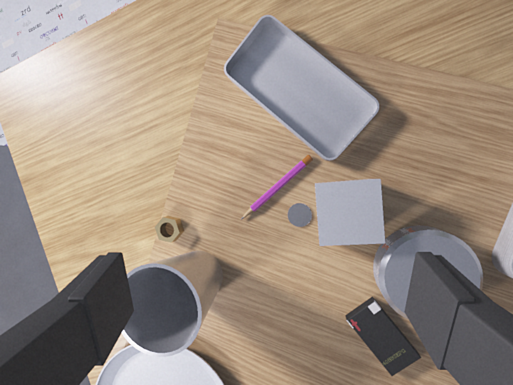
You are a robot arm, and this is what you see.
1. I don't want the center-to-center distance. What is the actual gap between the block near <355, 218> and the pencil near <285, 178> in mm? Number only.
19
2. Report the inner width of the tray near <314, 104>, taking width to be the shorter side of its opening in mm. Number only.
68
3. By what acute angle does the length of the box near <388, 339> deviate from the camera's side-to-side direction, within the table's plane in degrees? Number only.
50
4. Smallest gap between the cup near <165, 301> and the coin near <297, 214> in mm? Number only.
90
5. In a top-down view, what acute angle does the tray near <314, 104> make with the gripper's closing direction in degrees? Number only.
42
